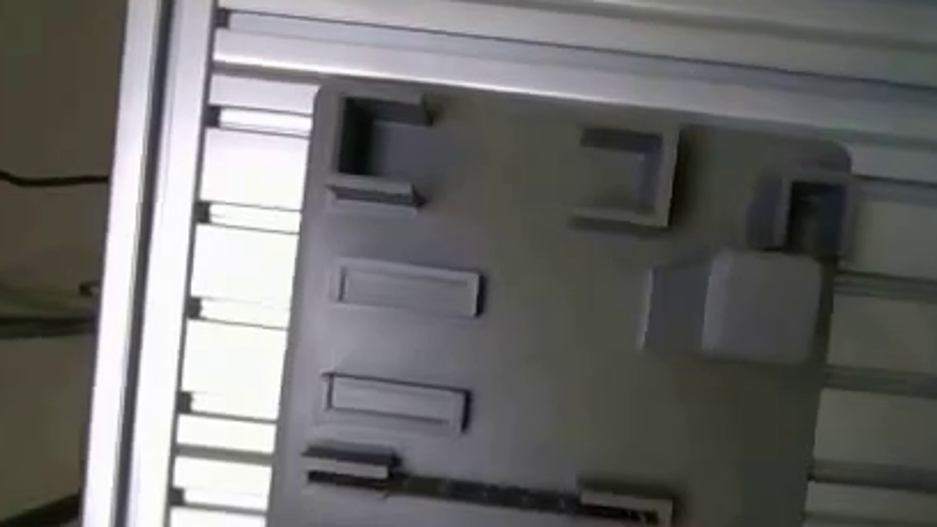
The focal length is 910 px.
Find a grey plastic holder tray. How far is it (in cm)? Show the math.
Location: (553, 367)
Edges: (292, 329), (818, 390)
Size in the image = sqrt((818 - 292)**2 + (390 - 329)**2) = 530 px
Actual size ~ 21.5 cm
Depth = focal length * actual size / size in the image = 910 * 21.5 / 530 = 36.9 cm
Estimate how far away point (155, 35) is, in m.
0.369
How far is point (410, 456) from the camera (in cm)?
36.9
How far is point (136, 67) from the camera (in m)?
0.369
